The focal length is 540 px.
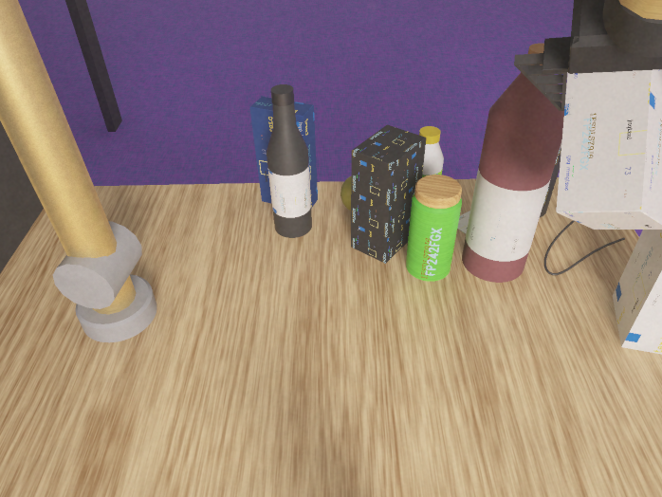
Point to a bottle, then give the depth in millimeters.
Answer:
(512, 179), 650 millimeters

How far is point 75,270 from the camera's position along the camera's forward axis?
2.018ft

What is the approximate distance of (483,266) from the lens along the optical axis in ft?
2.46

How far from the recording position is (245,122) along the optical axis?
7.839 feet

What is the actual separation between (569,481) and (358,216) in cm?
41.0

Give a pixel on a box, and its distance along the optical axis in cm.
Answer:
(619,149), 41.6 cm

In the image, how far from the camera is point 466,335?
27.17 inches

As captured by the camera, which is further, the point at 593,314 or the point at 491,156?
the point at 593,314

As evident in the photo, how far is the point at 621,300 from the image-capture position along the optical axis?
696mm

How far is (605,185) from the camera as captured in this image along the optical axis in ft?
1.38

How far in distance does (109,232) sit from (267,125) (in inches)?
11.62

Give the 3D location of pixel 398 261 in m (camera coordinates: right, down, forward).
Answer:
(0.099, 0.019, 0.797)

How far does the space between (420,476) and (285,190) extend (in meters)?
0.42

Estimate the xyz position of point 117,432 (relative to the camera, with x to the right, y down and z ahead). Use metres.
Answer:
(-0.237, 0.203, 0.595)

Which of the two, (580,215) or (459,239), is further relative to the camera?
(459,239)

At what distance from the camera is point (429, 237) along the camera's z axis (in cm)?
70.6

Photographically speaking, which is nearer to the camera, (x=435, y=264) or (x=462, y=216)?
(x=435, y=264)

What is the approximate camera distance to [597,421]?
23.49 inches

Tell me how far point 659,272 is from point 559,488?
0.25 meters
